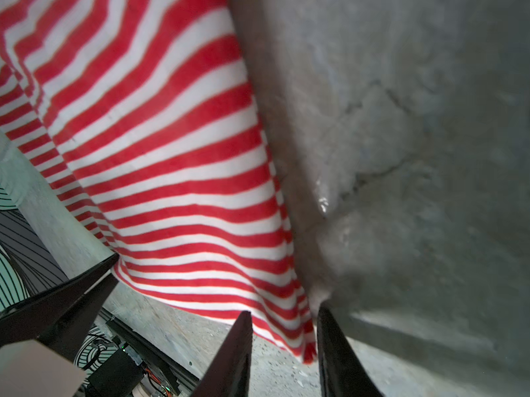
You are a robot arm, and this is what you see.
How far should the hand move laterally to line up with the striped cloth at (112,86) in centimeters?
Roughly 5.7 cm to the left for the striped cloth at (112,86).
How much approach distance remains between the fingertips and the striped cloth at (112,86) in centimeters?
The striped cloth at (112,86) is 2.0 cm ahead.
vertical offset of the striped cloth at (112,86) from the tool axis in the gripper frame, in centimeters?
The up/down move of the end effector in its own frame that lines it up with the striped cloth at (112,86) is 8.5 cm up.
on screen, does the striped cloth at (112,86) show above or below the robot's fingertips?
The striped cloth at (112,86) appears above the robot's fingertips in the photo.
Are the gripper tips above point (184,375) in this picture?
Yes.
